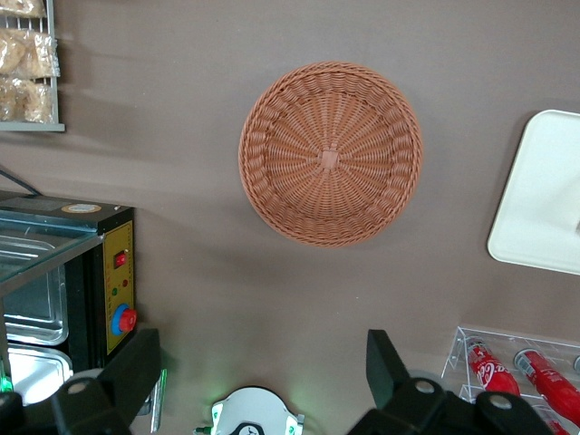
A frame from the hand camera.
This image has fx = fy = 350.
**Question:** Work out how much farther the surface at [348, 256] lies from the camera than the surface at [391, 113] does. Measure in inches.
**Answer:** 3.9 inches

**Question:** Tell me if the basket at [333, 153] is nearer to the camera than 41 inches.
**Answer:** yes

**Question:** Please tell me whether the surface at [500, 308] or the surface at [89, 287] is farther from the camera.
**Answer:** the surface at [500, 308]

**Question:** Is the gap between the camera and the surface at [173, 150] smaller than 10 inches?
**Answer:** no

